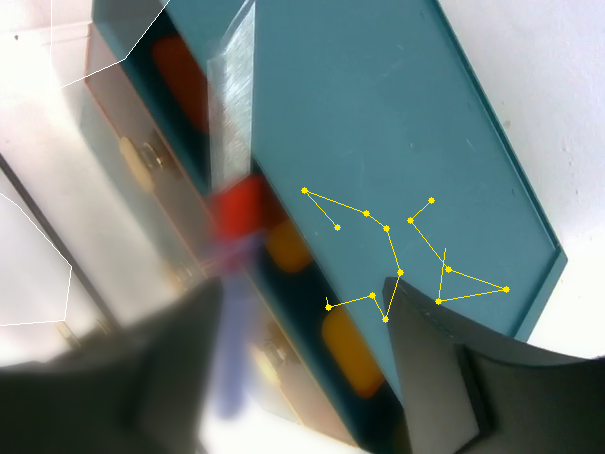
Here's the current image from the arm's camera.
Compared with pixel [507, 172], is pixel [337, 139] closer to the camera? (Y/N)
Y.
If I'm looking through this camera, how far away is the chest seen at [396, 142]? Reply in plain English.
Close to 9.1 inches.
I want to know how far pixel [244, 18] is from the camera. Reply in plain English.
Somewhere near 7.2 inches.
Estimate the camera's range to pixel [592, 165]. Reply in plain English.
I'd say 12.3 inches.
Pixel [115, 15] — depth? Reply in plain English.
Maybe 8.5 inches.
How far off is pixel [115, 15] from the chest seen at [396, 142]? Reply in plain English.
Around 7.2 inches, point to point.
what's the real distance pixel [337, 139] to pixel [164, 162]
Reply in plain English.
Close to 4.5 inches.
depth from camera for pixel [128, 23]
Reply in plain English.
Looks like 8.8 inches.
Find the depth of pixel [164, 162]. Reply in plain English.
About 9.4 inches.
